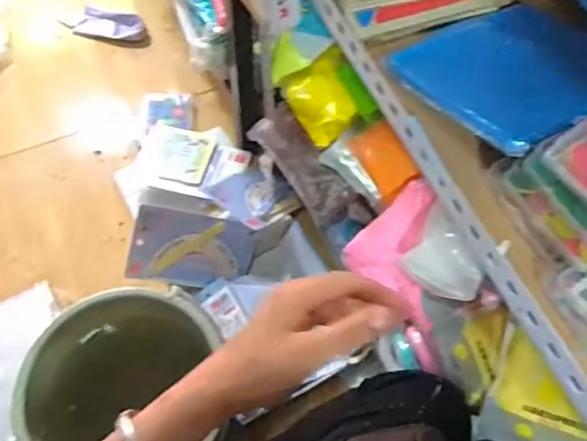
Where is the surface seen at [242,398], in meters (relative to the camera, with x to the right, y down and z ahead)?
(-0.031, 0.108, 0.337)

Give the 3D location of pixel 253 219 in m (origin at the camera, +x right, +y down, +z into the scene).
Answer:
(-0.066, -0.002, 0.918)

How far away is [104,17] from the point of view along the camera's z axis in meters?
1.229

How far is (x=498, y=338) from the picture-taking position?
61.6 centimetres

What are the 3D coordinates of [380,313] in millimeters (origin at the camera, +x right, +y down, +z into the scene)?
(55, 59, 350)

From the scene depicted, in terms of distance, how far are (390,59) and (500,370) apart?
0.353 meters

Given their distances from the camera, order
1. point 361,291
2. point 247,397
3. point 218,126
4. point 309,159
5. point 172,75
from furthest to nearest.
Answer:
point 172,75 → point 218,126 → point 309,159 → point 361,291 → point 247,397

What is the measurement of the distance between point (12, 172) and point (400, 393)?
86.2cm

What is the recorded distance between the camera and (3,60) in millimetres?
1184

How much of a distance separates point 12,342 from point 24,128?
490mm

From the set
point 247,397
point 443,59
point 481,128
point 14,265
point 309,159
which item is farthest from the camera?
point 14,265

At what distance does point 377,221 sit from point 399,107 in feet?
0.916

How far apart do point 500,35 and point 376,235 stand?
0.985 feet

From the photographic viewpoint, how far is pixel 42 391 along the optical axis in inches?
27.59

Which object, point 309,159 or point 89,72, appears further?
point 89,72

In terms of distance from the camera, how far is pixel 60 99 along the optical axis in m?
1.198

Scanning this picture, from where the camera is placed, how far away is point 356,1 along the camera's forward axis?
0.497 meters

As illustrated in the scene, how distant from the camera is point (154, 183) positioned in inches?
40.54

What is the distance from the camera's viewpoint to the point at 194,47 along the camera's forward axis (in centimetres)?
89.1

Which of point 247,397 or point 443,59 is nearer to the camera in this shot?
point 247,397

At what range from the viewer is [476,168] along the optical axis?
471 mm

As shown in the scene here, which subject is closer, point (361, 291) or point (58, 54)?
point (361, 291)

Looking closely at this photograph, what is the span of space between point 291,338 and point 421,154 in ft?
0.660
